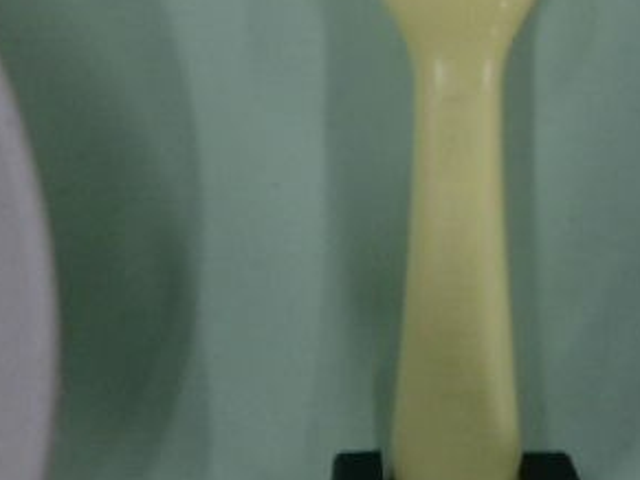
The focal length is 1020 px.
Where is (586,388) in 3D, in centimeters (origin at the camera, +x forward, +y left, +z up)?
(16.1, -4.2, -2.3)

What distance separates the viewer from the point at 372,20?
0.153 meters

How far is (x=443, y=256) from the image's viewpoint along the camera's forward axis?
147 millimetres

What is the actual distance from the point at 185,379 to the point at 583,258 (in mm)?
66

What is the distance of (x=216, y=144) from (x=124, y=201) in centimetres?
1.7

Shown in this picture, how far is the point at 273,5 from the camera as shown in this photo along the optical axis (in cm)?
15.3

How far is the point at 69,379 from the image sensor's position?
0.168m

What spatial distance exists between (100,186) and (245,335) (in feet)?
0.107

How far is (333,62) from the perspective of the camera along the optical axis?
0.154m

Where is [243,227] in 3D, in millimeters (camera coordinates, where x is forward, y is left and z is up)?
(161, 12, 2)

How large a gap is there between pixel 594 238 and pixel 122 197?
0.241 ft

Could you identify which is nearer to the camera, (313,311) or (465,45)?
(465,45)

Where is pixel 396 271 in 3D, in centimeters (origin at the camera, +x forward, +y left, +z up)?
(16.0, -1.2, -0.5)

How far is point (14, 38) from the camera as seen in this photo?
15.7 centimetres

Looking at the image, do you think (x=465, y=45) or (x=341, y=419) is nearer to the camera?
(x=465, y=45)

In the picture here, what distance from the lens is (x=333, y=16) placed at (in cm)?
15.3

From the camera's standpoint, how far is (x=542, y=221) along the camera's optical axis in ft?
0.513

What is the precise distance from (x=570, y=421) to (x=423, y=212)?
4.4cm

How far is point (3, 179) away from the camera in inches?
5.65

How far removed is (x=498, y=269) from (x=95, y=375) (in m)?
0.067
